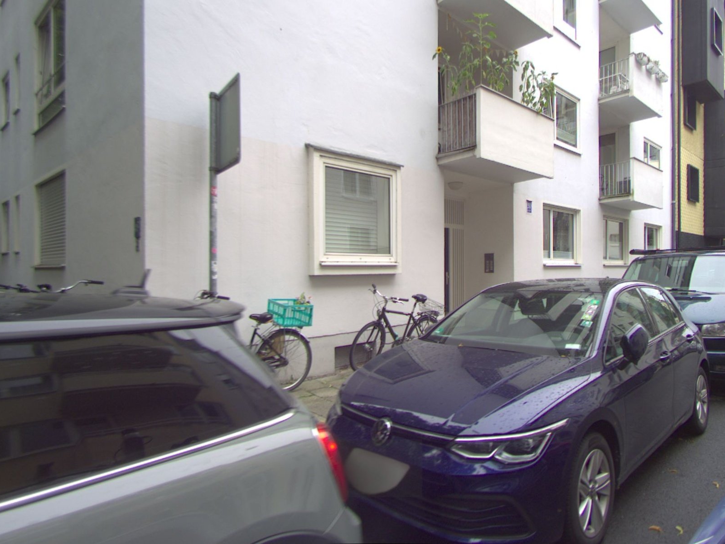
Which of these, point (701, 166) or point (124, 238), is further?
point (701, 166)

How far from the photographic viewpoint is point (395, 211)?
6754 millimetres

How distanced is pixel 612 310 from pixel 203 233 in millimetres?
4057

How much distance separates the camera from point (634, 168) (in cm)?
1118

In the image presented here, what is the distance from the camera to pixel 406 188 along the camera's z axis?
7058mm

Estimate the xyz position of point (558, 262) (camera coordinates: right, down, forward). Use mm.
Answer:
(4520, -210, 10161)

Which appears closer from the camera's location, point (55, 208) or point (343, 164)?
point (343, 164)

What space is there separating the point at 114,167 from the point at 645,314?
18.5ft

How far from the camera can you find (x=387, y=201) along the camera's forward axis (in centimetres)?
691

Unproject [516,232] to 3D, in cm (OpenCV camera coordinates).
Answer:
(319, -78, 912)

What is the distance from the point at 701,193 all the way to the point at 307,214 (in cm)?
1966

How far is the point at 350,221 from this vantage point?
6688mm

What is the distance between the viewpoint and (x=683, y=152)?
16534 mm

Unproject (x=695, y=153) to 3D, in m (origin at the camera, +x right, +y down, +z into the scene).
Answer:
(13.74, -4.73, 17.87)

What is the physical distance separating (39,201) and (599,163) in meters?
14.8

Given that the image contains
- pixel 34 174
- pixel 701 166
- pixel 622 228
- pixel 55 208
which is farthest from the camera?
pixel 701 166

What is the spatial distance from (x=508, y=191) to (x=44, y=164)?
27.5 feet

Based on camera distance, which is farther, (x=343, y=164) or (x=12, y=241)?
(x=12, y=241)

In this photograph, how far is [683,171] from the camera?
16.8m

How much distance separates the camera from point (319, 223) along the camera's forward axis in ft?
19.2

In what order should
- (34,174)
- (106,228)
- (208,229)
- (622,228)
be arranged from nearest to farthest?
(208,229)
(106,228)
(34,174)
(622,228)

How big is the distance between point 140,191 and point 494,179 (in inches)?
252

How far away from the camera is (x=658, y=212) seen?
586 inches
